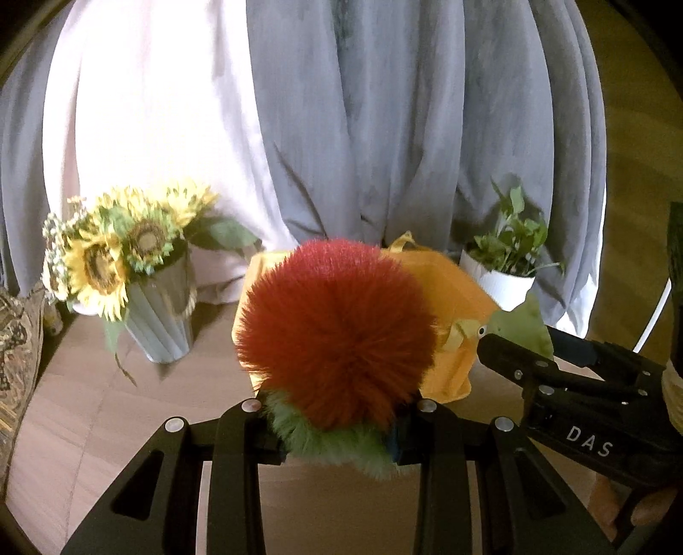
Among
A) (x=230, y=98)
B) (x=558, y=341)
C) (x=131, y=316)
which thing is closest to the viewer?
(x=558, y=341)

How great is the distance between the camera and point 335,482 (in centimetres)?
22.4

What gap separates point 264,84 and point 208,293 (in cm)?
40.1

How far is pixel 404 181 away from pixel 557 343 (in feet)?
1.183

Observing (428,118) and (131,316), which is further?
(428,118)

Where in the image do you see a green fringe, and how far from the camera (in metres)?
(328, 439), 0.070 metres

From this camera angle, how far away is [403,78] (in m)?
0.321

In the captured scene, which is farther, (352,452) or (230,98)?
(230,98)

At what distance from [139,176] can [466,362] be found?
0.545m

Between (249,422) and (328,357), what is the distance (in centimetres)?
3.3

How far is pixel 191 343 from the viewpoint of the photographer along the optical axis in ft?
1.219

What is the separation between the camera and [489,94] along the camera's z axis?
0.996ft

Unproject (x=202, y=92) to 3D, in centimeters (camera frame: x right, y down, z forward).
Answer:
(-19.6, -28.6, 25.9)

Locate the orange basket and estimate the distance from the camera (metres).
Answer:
(448, 307), 0.354 metres

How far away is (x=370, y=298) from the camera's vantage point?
0.082 meters

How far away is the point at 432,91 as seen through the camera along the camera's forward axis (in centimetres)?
28.7

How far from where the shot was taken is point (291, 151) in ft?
1.217

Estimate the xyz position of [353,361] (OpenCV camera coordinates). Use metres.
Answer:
(0.004, 0.021, 0.074)

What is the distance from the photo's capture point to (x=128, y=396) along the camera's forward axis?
271 millimetres
